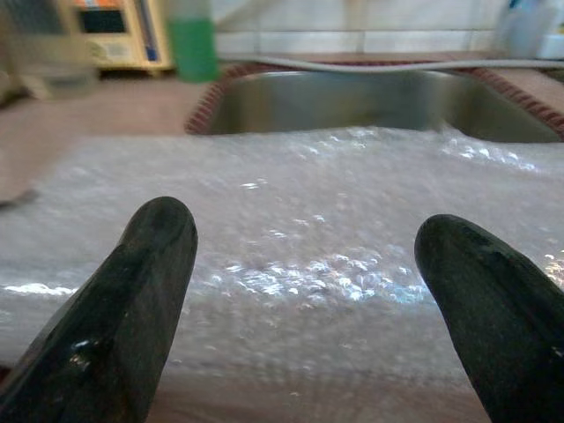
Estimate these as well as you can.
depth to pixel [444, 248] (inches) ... 4
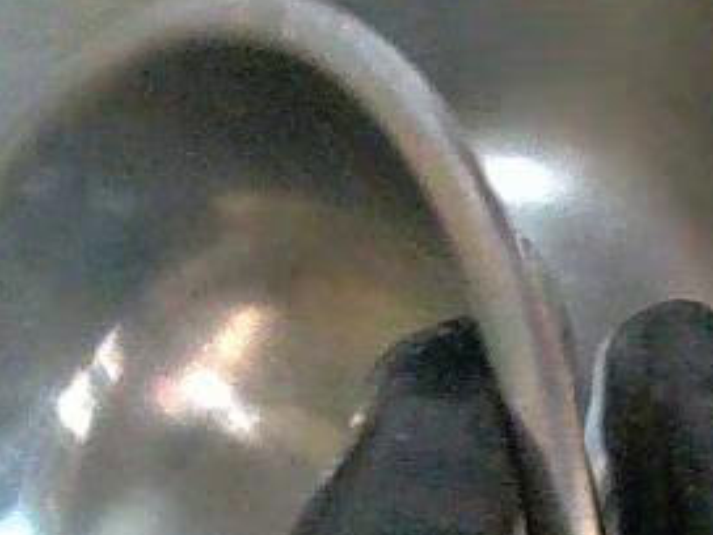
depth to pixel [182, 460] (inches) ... 7
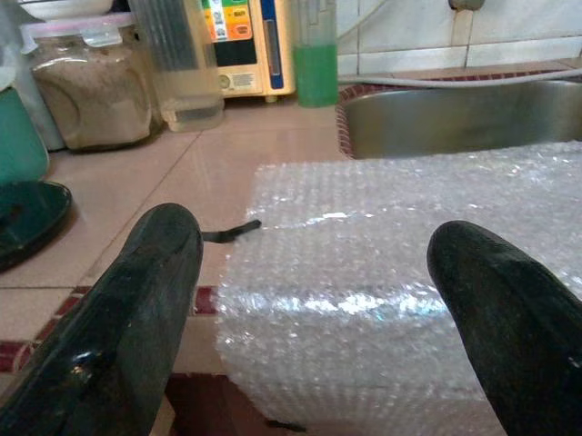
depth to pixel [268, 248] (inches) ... 10
